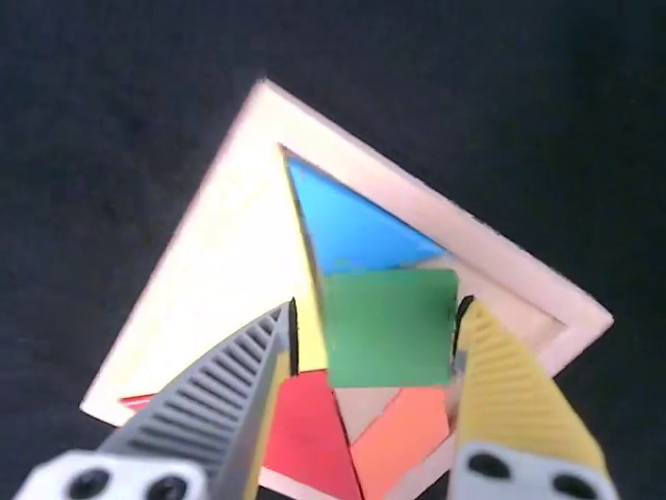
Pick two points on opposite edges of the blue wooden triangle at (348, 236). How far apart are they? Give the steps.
Physical size ~ 2.5 cm
Edge pixels: (326, 274), (370, 201)
Apparent size = sqrt((370 - 326)**2 + (274 - 201)**2) = 85 px
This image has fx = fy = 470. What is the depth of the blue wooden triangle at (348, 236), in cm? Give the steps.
Depth = focal length * physical size / apparent size = 470 * 2.5 / 85 = 13.8 cm
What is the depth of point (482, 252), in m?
0.131
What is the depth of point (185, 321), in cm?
14.3
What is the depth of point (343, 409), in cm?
15.7
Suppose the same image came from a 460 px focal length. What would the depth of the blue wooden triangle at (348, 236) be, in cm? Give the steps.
Depth = focal length * physical size / apparent size = 460 * 2.5 / 85 = 13.5 cm
